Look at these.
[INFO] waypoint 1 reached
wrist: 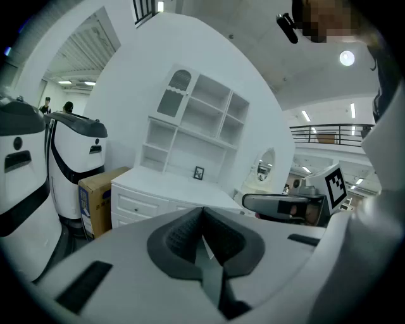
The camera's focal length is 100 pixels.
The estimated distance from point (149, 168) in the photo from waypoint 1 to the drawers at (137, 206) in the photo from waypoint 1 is 52.0 centimeters.
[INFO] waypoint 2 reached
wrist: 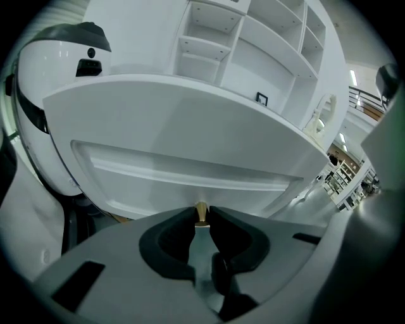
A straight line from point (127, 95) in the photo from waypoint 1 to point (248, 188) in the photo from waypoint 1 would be 221.4 centimeters long.
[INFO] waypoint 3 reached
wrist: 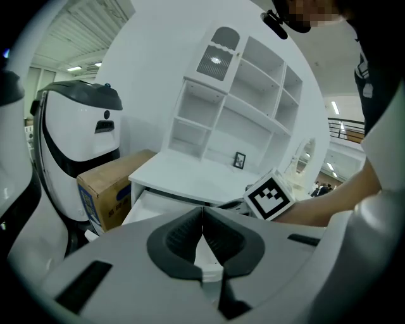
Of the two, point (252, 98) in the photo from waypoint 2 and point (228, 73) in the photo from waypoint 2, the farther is point (252, 98) in the photo from waypoint 2.
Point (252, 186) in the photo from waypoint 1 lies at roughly 147.3 centimeters from the camera.
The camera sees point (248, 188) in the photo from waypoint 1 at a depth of 142.6 centimeters.
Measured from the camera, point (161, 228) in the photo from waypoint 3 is 6.0 centimeters away.
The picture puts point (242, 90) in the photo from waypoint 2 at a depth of 63.6 centimeters.
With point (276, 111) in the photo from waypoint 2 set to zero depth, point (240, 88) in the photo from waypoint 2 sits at -11.9 centimeters.
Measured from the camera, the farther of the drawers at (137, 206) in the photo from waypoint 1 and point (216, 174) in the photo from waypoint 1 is point (216, 174) in the photo from waypoint 1.
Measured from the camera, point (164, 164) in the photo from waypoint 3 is 47.8 centimeters away.
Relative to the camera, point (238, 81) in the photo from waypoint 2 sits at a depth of 59.3 centimeters.
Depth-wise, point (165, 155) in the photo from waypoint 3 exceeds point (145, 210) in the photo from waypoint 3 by 21.1 centimeters.
